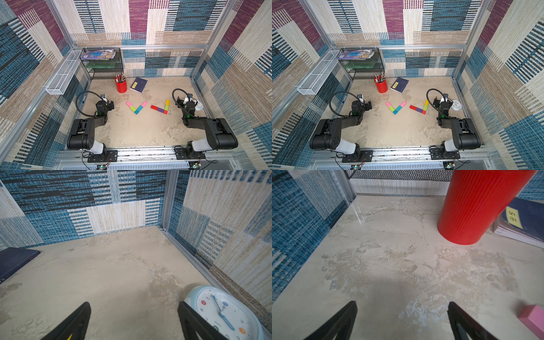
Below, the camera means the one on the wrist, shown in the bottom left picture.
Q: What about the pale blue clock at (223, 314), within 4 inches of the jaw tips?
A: No
